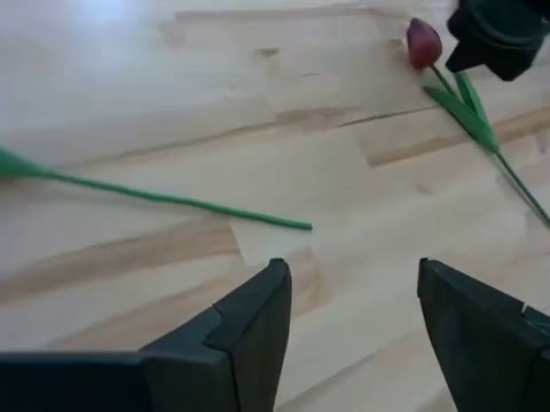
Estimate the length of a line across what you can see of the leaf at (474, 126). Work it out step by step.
Actual size: about 9.0 cm
Endpoints: (436, 88), (498, 149)
Size in the image = sqrt((498 - 436)^2 + (149 - 88)^2) = 87 px
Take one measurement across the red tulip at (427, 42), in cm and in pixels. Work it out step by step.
Actual size: about 3.1 cm
Endpoints: (408, 44), (440, 41)
Size in the image = sqrt((440 - 408)^2 + (44 - 41)^2) = 32 px
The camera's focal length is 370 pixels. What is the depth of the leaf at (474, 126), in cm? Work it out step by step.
Depth = focal length * actual size / size in the image = 370 * 9.0 / 87 = 38.3 cm
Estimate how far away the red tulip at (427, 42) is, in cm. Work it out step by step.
Depth = focal length * actual size / size in the image = 370 * 3.1 / 32 = 35.8 cm
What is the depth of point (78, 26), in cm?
26.5
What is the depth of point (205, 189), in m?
0.258
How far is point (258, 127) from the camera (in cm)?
29.1
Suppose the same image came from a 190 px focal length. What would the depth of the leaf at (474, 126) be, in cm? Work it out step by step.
Depth = focal length * actual size / size in the image = 190 * 9.0 / 87 = 19.7 cm
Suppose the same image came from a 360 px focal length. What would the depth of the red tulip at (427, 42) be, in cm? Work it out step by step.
Depth = focal length * actual size / size in the image = 360 * 3.1 / 32 = 34.9 cm
